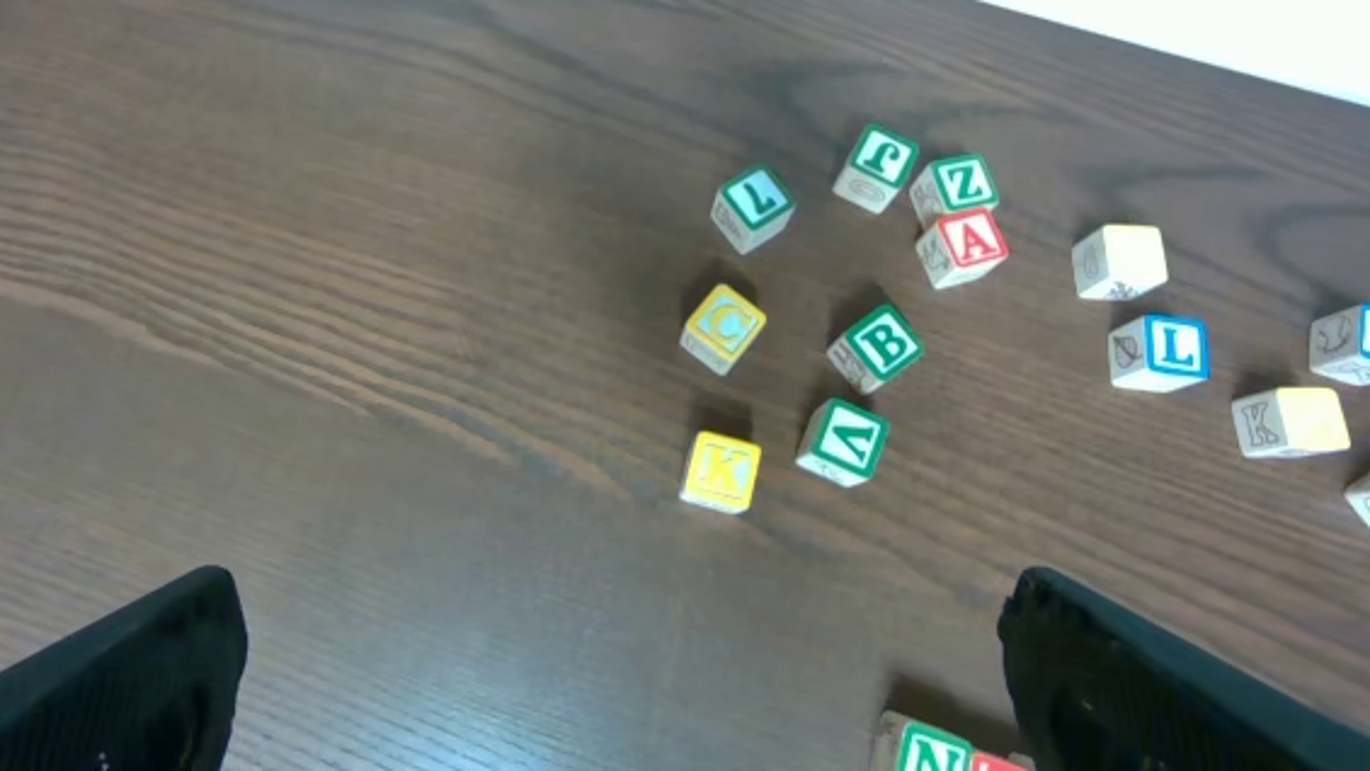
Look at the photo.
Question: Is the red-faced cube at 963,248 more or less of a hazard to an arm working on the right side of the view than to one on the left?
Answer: more

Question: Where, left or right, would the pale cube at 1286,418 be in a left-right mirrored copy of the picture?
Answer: left

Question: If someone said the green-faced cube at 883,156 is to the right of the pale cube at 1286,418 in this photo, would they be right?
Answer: no

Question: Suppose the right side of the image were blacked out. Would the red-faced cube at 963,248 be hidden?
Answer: yes

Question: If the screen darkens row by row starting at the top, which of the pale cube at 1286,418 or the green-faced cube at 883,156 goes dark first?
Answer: the green-faced cube

